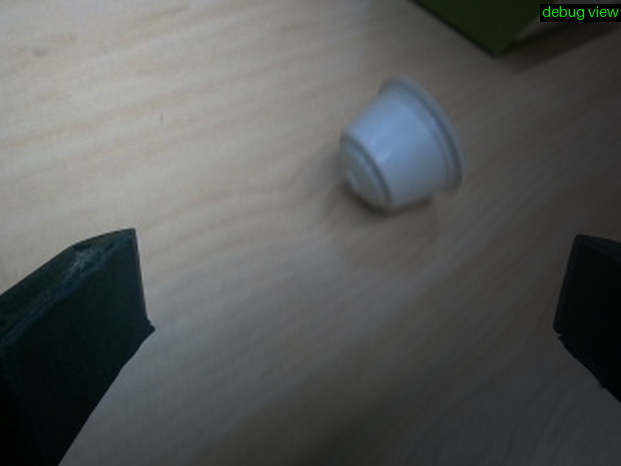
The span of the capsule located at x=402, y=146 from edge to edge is 4.3 centimeters.
